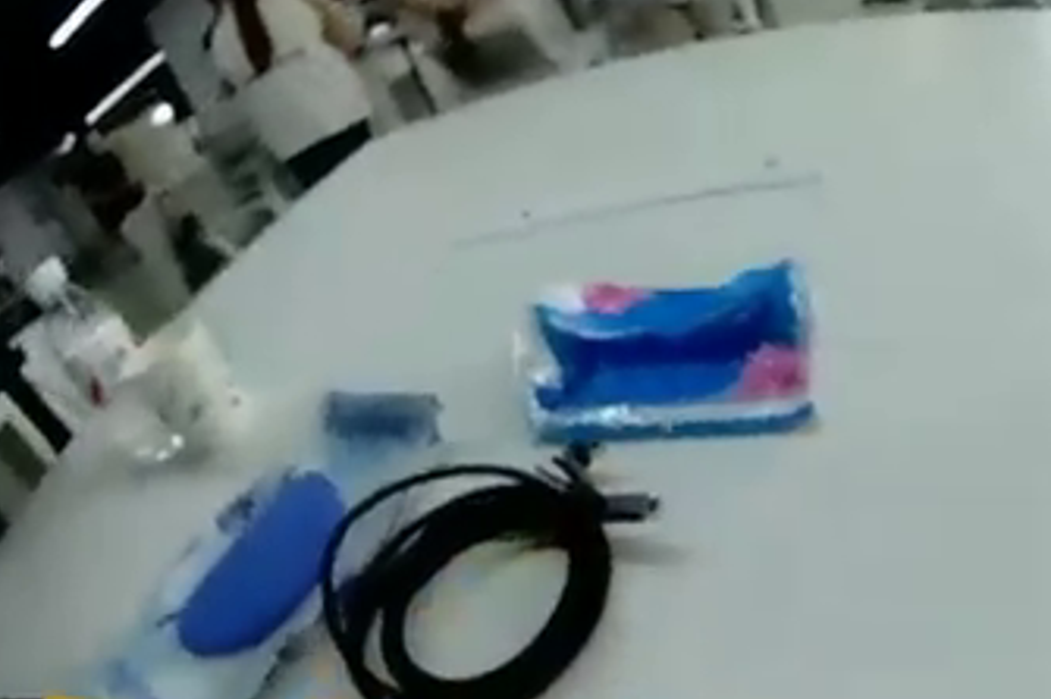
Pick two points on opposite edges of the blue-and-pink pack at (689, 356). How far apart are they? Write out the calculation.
Physical size ≈ 12.7 cm
Endpoints: (526, 375), (806, 343)
Size in the image = √((806 - 526)² + (375 - 343)²) = 282 px
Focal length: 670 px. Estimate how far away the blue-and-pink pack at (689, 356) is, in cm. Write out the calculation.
Distance = focal length × physical size / size in the image = 670 × 12.7 / 282 = 30.2 cm
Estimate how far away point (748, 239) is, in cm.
36.3
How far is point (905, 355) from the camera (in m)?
0.250
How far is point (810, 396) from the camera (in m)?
0.255
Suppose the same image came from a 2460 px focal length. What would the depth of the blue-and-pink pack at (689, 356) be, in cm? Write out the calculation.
Distance = focal length × physical size / size in the image = 2460 × 12.7 / 282 = 110.8 cm
